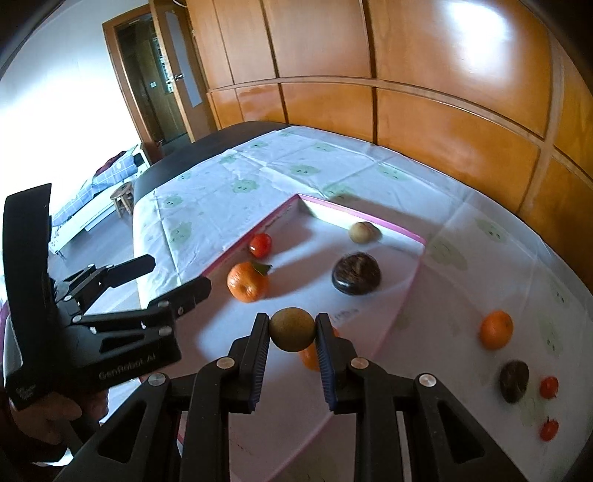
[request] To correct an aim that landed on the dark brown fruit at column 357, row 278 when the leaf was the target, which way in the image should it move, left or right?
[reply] Left.
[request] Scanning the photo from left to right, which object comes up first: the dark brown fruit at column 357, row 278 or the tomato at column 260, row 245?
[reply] The tomato.
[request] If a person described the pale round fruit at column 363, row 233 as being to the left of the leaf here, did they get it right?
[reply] No.
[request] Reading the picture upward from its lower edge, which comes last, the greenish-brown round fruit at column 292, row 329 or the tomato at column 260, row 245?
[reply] The tomato.
